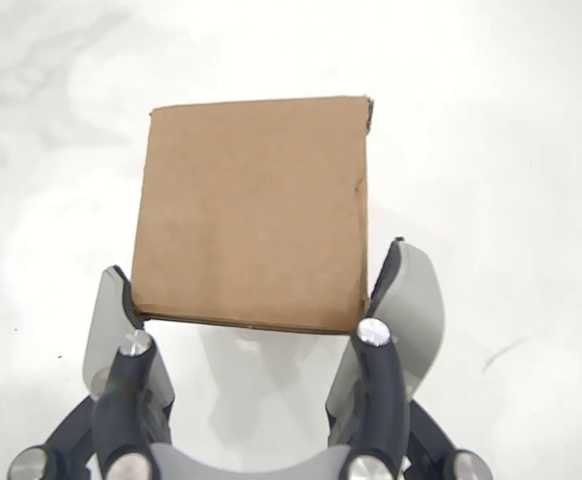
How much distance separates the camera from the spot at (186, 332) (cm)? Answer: 19.3
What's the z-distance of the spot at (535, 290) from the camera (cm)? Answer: 17.4
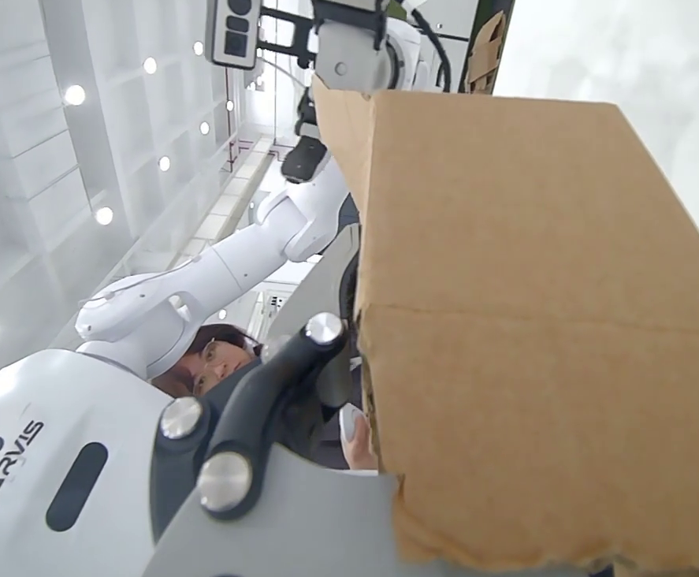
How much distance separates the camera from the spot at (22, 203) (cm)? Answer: 427.0
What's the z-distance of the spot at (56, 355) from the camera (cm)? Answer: 43.6
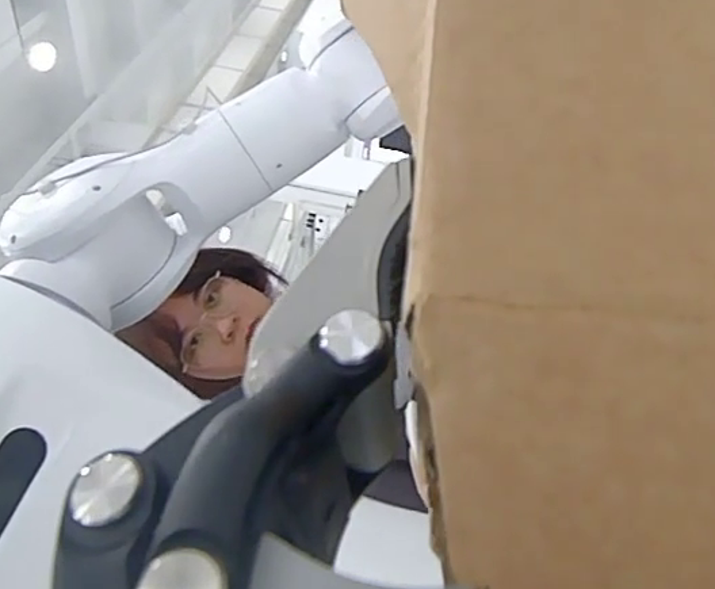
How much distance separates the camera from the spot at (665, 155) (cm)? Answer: 7.6
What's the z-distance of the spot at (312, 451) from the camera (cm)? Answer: 8.2
